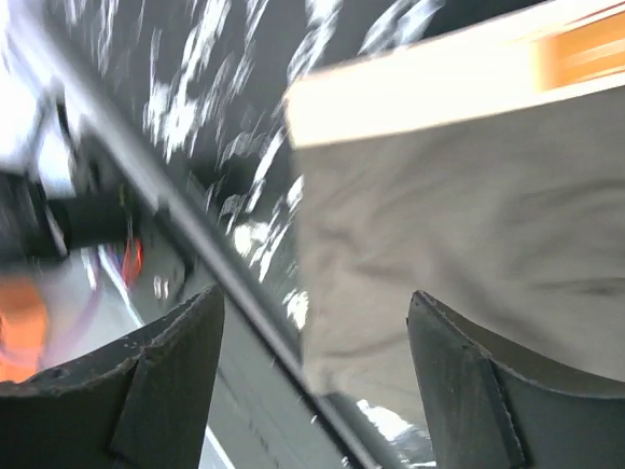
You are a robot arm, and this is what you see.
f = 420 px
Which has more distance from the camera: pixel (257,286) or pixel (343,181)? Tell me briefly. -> It would be pixel (257,286).
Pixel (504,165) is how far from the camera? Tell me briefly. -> Roughly 8.1 in.
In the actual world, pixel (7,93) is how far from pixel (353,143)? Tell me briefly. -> 19.8 in or so.
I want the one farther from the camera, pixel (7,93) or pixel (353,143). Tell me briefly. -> Probably pixel (7,93).
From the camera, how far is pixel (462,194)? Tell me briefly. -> I'd estimate 8.6 in.
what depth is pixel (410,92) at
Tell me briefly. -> Estimated at 9.0 in.
